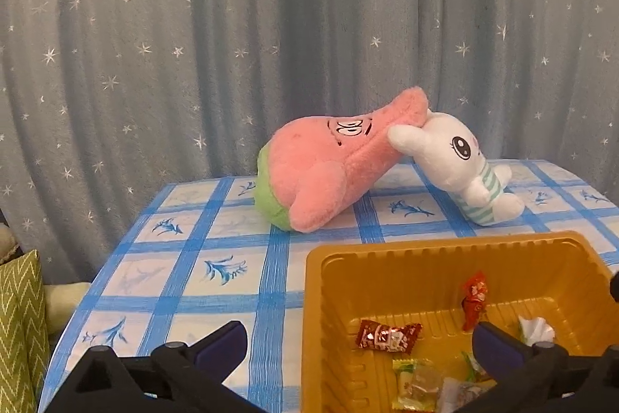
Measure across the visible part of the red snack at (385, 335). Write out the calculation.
True size ≈ 4.9 cm
Opposite edges: (357, 334), (416, 338)
Size in pixels = √((416 - 357)² + (338 - 334)²) = 59 px
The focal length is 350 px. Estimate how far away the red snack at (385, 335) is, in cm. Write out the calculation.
Depth = focal length × true size / size in pixels = 350 × 4.9 / 59 = 29.1 cm
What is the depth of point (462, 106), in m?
0.604
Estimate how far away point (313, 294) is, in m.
0.248
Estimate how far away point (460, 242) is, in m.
0.293
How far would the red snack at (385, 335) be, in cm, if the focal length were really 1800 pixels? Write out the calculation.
Depth = focal length × true size / size in pixels = 1800 × 4.9 / 59 = 149.5 cm
